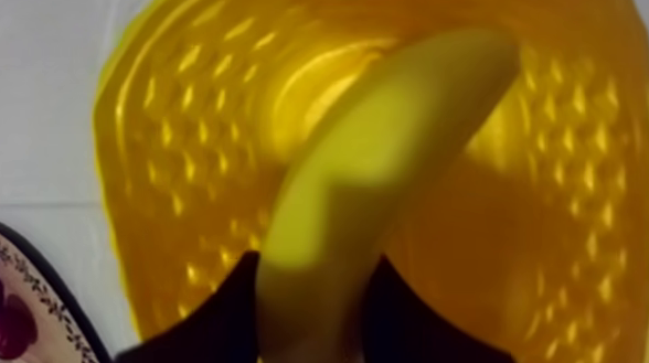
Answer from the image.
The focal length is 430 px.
What's the depth to the yellow basket at (x=167, y=142)?
Answer: I'd say 15.9 cm.
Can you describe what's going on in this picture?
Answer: A yellow banana is held between dark gripper fingers above a shiny yellow-orange container with a bumpy texture. The container sits on a pale, tile-like surface. Part of a plate with a dark rim and a leafy border shows at the lower left, with something dark red on it.
Is it the case that the spot at pixel (x=475, y=161) is closer to the camera than the spot at pixel (x=74, y=230)?
Answer: Yes.
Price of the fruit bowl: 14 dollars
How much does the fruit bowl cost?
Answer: 14 dollars
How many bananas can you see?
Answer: There is one banana.
the spot at pixel (x=453, y=211) or the spot at pixel (x=189, y=190) nearer to camera
Answer: The spot at pixel (x=189, y=190) is closer to the camera.
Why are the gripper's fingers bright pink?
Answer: They aren't pink; they're black.
